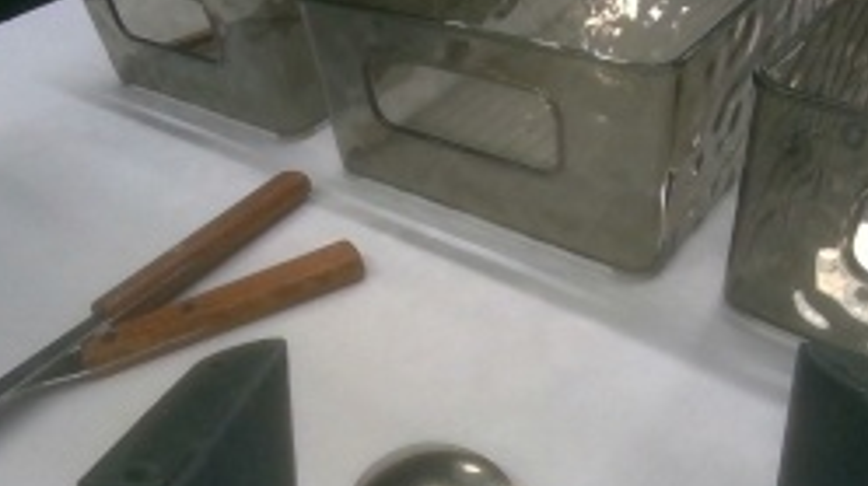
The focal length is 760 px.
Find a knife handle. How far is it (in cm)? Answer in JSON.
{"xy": [327, 270], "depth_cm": 26.8}
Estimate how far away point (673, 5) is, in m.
0.409
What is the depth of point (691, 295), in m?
0.252
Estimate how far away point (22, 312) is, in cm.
28.6
